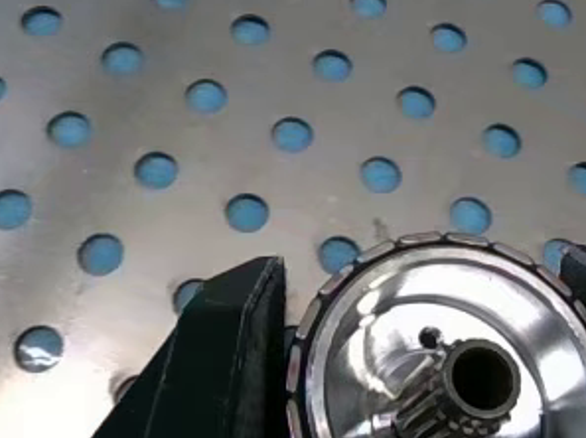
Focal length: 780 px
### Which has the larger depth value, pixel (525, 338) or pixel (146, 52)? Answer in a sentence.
Looking at pixel (525, 338) and pixel (146, 52), the one further back is pixel (146, 52).

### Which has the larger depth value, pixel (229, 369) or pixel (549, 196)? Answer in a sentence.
Looking at pixel (229, 369) and pixel (549, 196), the one further back is pixel (549, 196).

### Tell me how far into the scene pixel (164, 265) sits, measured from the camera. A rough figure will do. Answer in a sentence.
Pixel (164, 265) is at a depth of 13 cm.

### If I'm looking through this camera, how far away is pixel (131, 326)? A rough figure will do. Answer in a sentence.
The camera sees pixel (131, 326) at a depth of 12 cm.

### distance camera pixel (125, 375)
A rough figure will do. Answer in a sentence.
From where the picture was taken, pixel (125, 375) is about 12 cm away.

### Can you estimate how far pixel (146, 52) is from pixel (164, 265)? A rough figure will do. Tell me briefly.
Straight-line distance, pixel (164, 265) to pixel (146, 52): 4 cm.

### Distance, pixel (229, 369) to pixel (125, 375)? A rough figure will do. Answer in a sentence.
The distance from pixel (229, 369) to pixel (125, 375) is 5 cm.

